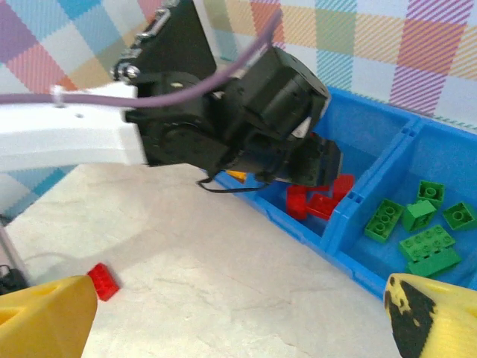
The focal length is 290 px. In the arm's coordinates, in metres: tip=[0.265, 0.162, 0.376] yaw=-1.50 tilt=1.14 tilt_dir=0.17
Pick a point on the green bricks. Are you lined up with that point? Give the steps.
Green bricks: pixel (425, 242)
Going straight down, the gripper lands: below the image
Gap right in the image ≈ 0.195 m
Gap up in the image ≈ 0.157 m
Image right, in the arm's axes = (cos(yaw), sin(yaw)) = (cos(-1.50), sin(-1.50)) = (0.071, -0.997)
Image up, in the arm's axes = (-sin(yaw), cos(yaw)) = (0.997, 0.071)
Move = gap right × image right + gap up × image up = 0.195 × (0.071, -0.997) + 0.157 × (0.997, 0.071) = (0.170, -0.183) m
New position = tip + move = (0.265, 0.162) + (0.170, -0.183) = (0.435, -0.021) m
Length of the move = √(0.170² + (-0.183)²) = 0.250 m
Lined up (within 0.02 m)? 0.250 ≥ 0.02, so no
